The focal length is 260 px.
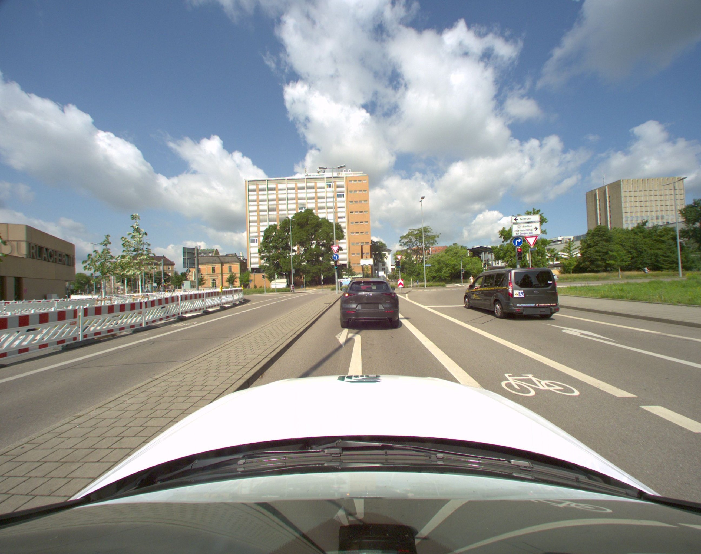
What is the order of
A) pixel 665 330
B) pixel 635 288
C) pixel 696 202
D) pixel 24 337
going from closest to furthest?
pixel 665 330, pixel 24 337, pixel 635 288, pixel 696 202

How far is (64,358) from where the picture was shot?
5.99 metres

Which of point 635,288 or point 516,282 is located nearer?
point 516,282

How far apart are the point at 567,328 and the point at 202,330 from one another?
36.3 ft

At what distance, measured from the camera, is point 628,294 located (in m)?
12.3

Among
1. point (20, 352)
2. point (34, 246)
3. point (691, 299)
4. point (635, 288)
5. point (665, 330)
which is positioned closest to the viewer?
point (20, 352)

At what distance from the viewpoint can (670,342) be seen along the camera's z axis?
5636 millimetres

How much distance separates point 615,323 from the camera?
315 inches

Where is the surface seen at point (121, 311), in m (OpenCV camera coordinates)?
(-7.76, 1.19, 8.71)

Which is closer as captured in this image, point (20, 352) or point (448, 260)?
point (20, 352)

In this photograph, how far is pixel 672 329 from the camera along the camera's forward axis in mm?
6907

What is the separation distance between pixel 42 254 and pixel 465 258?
5861 centimetres

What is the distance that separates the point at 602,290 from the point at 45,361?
78.8 ft

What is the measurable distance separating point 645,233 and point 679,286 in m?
72.8

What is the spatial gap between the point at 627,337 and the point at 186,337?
37.4 feet

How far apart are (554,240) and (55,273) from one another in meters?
77.3

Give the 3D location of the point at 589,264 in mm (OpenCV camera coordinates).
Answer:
(51562, -2264, 57711)

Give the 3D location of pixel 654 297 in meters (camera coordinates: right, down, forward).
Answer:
(12.80, 0.93, 11.22)

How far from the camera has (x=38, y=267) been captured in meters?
25.0

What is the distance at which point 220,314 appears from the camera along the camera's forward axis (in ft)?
44.0

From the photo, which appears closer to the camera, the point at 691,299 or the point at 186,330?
the point at 186,330

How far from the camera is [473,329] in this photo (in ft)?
24.5

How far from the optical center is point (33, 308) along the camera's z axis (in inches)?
652
